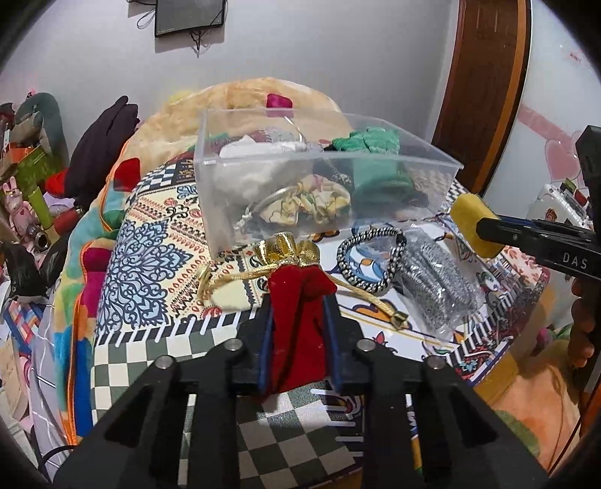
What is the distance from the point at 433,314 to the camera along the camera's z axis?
0.133 meters

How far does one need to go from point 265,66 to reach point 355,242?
1443 millimetres

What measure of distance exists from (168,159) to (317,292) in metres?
0.511

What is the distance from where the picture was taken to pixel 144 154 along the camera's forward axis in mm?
445

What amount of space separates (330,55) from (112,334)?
1.708 m

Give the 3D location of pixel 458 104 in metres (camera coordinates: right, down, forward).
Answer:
(1.391, -1.227, 1.411)

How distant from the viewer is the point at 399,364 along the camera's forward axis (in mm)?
68

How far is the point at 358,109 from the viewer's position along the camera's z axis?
1.525 meters

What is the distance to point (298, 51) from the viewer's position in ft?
3.552

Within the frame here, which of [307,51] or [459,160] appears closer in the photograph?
[307,51]

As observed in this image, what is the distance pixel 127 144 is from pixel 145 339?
2.124 ft

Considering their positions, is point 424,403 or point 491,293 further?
point 491,293

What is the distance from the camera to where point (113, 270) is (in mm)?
141

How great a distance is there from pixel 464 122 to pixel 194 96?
2.041m

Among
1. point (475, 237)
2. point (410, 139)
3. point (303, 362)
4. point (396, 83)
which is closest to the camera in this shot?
point (303, 362)

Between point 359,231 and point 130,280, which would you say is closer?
point 130,280

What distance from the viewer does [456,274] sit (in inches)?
5.65

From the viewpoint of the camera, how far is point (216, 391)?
2.17 inches

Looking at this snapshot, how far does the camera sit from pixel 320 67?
1.209 m

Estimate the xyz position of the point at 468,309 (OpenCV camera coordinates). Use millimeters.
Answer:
(118, 46, 127)

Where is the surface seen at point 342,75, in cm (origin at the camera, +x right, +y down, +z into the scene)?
(29.1, -117.4, 128.6)

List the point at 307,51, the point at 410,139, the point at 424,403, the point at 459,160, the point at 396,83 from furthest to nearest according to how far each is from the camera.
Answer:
the point at 459,160 > the point at 396,83 > the point at 307,51 > the point at 410,139 > the point at 424,403

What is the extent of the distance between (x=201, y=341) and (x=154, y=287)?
56 mm
